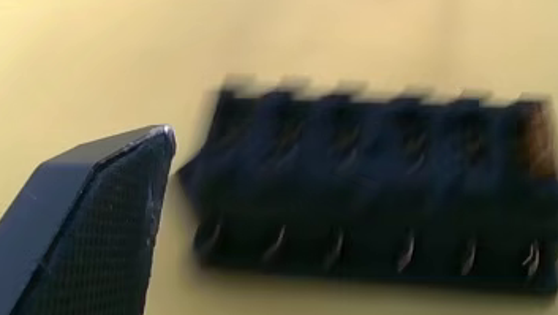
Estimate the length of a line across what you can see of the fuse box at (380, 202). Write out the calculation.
True size ≈ 4.8 cm
Opposite edges: (375, 280), (389, 97)
Size in the image = √((389 - 375)² + (280 - 97)²) = 184 px
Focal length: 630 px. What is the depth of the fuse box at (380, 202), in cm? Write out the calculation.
Depth = focal length × true size / size in the image = 630 × 4.8 / 184 = 16.4 cm
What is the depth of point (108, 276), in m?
0.075
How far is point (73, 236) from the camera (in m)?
0.066
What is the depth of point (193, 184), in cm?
15.3
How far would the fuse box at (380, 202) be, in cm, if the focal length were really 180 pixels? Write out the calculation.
Depth = focal length × true size / size in the image = 180 × 4.8 / 184 = 4.7 cm
